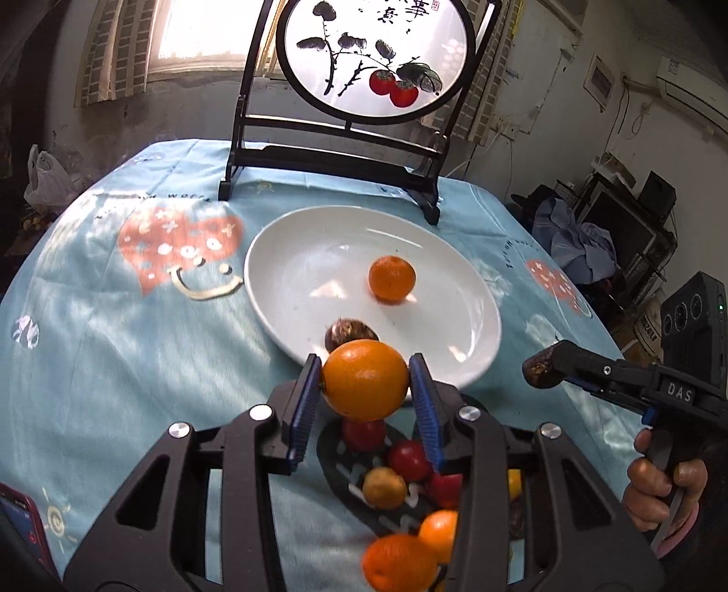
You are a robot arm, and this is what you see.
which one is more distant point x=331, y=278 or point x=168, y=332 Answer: Of the pair point x=331, y=278 and point x=168, y=332, the one farther out is point x=331, y=278.
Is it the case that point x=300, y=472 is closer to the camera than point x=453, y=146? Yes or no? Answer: yes
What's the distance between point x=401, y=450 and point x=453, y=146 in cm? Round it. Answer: Measured point to point, point x=401, y=450 and point x=453, y=146 are 116 centimeters apart.
